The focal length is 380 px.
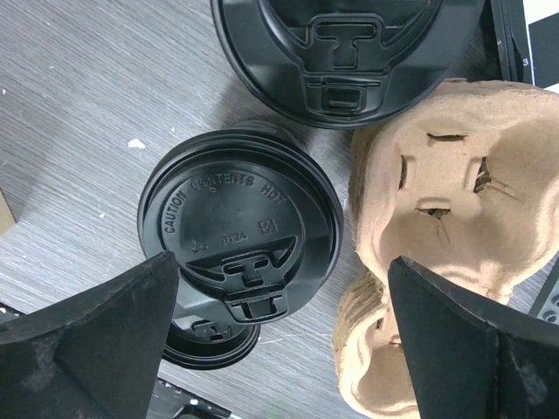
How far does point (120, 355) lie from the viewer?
9.7 centimetres

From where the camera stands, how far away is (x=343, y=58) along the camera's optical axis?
0.412ft

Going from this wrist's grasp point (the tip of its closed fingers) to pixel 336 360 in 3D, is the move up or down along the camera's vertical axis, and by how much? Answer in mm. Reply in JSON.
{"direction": "down", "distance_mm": 78}

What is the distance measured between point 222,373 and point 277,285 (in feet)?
0.717

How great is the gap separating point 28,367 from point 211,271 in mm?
104

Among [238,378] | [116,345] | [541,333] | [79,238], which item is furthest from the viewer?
[238,378]

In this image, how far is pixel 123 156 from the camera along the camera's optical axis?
252mm

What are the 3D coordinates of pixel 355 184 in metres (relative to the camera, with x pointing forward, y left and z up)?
(0.186, -0.037, 0.012)

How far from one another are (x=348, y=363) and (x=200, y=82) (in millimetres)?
191

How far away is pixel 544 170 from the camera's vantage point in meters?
0.176

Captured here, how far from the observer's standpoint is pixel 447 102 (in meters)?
0.154

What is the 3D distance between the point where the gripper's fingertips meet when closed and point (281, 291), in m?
0.021

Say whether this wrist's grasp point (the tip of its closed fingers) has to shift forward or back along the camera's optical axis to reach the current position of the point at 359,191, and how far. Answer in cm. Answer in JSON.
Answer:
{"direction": "forward", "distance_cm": 3.1}

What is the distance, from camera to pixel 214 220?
155 millimetres

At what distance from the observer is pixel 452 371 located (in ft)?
0.290

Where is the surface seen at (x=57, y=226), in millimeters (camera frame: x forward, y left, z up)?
(279, 163, -13)

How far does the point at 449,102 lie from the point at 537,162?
6.6 centimetres

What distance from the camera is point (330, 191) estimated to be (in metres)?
0.155

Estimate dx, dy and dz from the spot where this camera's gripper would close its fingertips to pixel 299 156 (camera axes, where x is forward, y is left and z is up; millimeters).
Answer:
(2, -7, 41)

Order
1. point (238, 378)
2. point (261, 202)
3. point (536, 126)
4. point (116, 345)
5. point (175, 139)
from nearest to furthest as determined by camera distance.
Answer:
point (116, 345)
point (261, 202)
point (536, 126)
point (175, 139)
point (238, 378)

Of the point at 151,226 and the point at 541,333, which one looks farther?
the point at 151,226

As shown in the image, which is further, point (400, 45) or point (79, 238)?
point (79, 238)

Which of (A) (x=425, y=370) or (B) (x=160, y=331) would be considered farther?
(B) (x=160, y=331)

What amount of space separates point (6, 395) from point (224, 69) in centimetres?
19.9

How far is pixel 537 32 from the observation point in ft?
0.615

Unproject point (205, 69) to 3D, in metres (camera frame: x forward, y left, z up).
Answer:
(0.224, 0.043, 0.082)

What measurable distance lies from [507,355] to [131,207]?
251 millimetres
